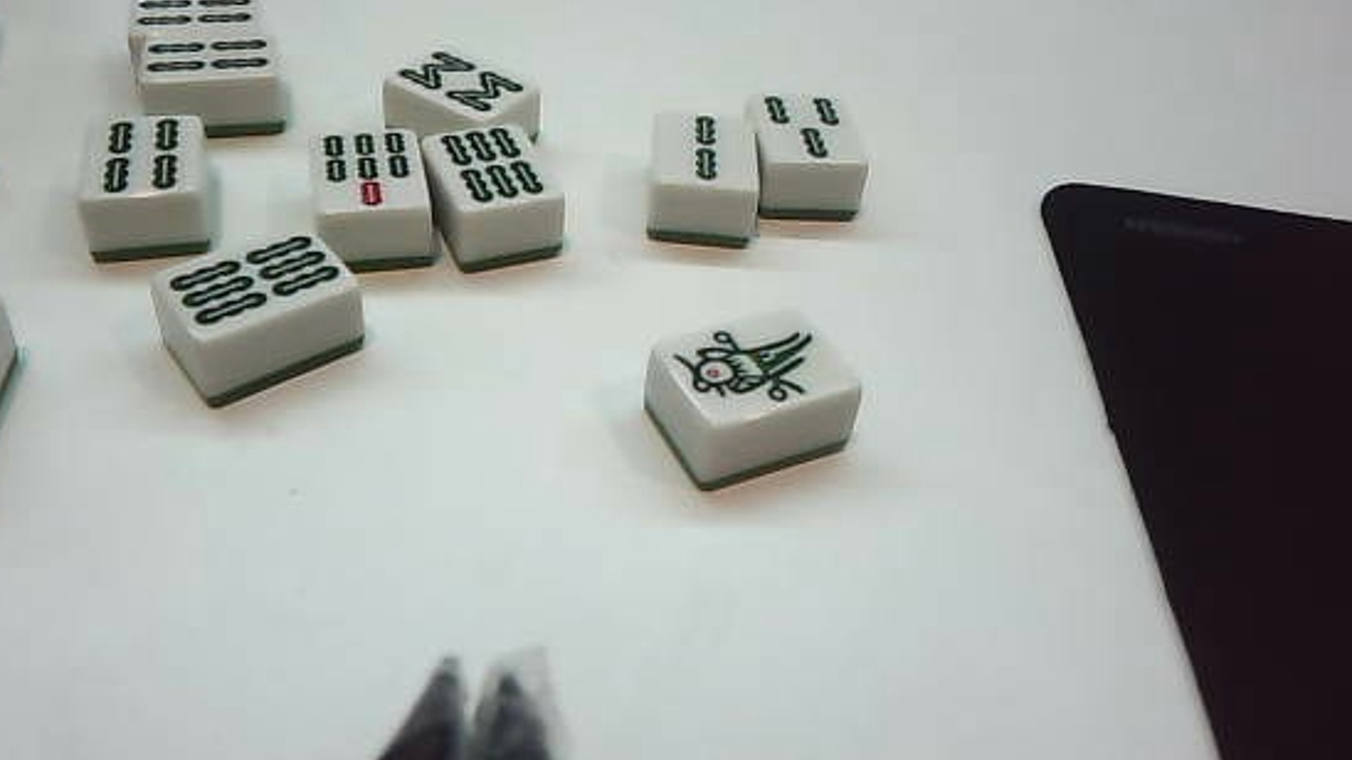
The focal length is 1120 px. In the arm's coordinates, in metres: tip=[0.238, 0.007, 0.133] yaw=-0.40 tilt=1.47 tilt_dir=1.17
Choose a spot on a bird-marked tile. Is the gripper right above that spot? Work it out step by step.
Bird-marked tile: pixel (753, 396)
Where the gripper would land: below the picture
Error right in the picture ≈ 0.051 m
Error up in the picture ≈ 0.144 m
Picture right, in the arm's axes = (cos(yaw), sin(yaw)) = (cos(-0.40), sin(-0.40)) = (0.921, -0.389)
Picture up, in the arm's axes = (-sin(yaw), cos(yaw)) = (0.389, 0.921)
Move = error right × picture right + error up × picture up = 0.051 × (0.921, -0.389) + 0.144 × (0.389, 0.921) = (0.103, 0.113) m
Target = tip + move = (0.238, 0.007) + (0.103, 0.113) = (0.341, 0.120) m
Length of the move = √(0.103² + 0.113²) = 0.153 m
Lined up (within 0.02 m)? 0.153 ≥ 0.02, so no
